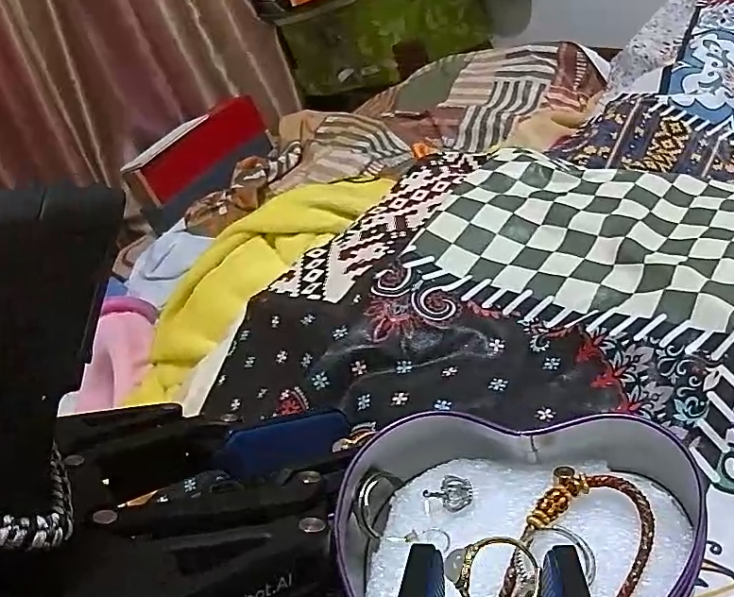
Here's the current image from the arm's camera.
- Is the spot at x=252, y=338 or is the spot at x=397, y=37 the farther one from the camera?
- The spot at x=397, y=37 sits farther back.
- Determine whether the spot at x=716, y=112 or the spot at x=42, y=365 is closer to the camera.
- The spot at x=42, y=365, it seems.
- How far back from the lens is the spot at x=67, y=101?
- It's about 145cm away.
- I'd like the distance from the camera to the spot at x=641, y=14.
- Maybe 129cm.
- Find the distance between the spot at x=93, y=430 and the camera.
- The camera is 19cm from the spot at x=93, y=430.
